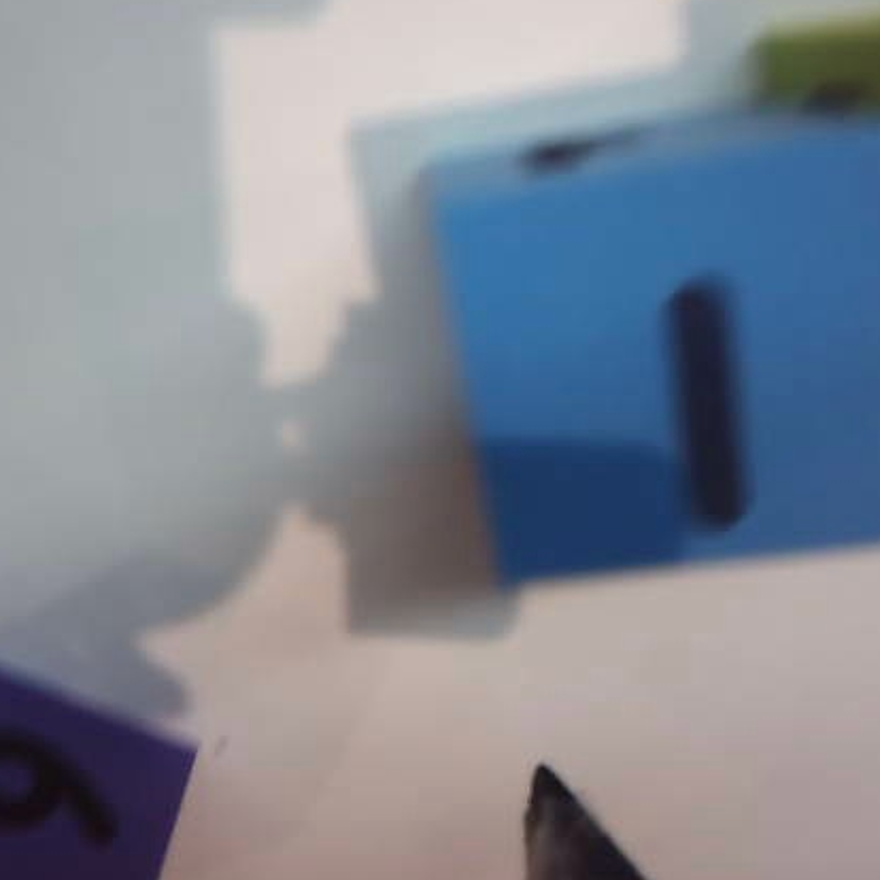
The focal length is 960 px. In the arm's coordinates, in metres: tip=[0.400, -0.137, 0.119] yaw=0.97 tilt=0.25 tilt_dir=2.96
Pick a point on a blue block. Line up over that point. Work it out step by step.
Blue block: pixel (687, 296)
Going straight down, the gripper lands at: (331, 503)
Error right in the picture ≈ 0.043 m
Error up in the picture ≈ 0.048 m
Picture right, in the arm's axes = (cos(yaw), sin(yaw)) = (cos(0.97), sin(0.97)) = (0.565, 0.825)
Picture up, in the arm's axes = (-sin(yaw), cos(yaw)) = (-0.825, 0.565)
Move = error right * picture right + error up * picture up = 0.043 * (0.565, 0.825) + 0.048 * (-0.825, 0.565) = (-0.015, 0.063) m
New position = tip + move = (0.400, -0.137) + (-0.015, 0.063) = (0.385, -0.074) m
Length of the move = sqrt((-0.015)^2 + 0.063^2) = 0.065 m
Lined up before moving (within 0.02 m)? 0.065 >= 0.02, so no
